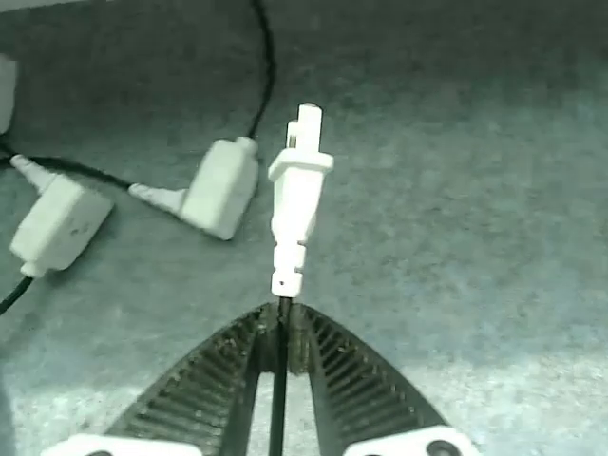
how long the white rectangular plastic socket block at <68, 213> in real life 5.5 centimetres
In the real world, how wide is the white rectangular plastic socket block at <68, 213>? 3.4 centimetres
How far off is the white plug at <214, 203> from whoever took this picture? 21.9 centimetres
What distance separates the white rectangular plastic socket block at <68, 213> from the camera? 22.5 centimetres
